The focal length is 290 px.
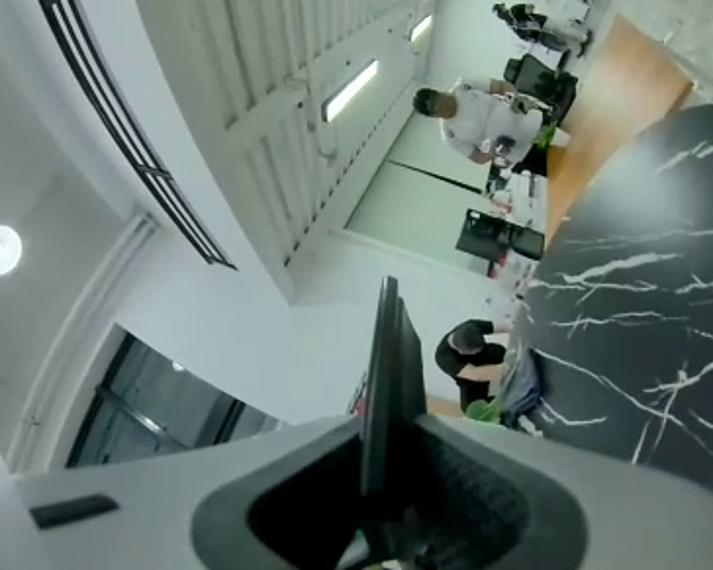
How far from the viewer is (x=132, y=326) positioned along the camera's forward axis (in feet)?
11.145

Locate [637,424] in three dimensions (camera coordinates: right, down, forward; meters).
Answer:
(0.313, 0.165, 0.235)

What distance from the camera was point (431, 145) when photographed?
5041 millimetres

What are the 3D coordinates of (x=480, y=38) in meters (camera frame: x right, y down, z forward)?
(2.017, -4.187, 3.812)

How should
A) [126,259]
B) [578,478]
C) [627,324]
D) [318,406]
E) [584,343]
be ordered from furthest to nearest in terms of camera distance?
[126,259] > [318,406] > [584,343] > [627,324] > [578,478]

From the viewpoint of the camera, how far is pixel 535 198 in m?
3.693

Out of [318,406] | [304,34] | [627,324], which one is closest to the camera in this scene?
[627,324]

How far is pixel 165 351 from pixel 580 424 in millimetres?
3966

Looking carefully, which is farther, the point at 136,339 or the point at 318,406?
the point at 136,339

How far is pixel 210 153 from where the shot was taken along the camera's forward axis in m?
1.618

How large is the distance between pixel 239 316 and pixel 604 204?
3586mm

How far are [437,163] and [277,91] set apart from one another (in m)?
3.414

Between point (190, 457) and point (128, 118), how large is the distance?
8.830 ft

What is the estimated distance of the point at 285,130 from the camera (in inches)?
101.65

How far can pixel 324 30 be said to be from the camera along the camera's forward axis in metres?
2.362

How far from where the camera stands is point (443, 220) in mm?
4220

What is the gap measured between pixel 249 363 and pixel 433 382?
2.029 meters

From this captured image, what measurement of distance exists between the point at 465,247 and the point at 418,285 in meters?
0.768

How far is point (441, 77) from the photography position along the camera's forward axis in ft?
15.549

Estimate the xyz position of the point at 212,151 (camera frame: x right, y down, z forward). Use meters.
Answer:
(-0.884, -0.792, 1.626)

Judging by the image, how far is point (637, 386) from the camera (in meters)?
0.256
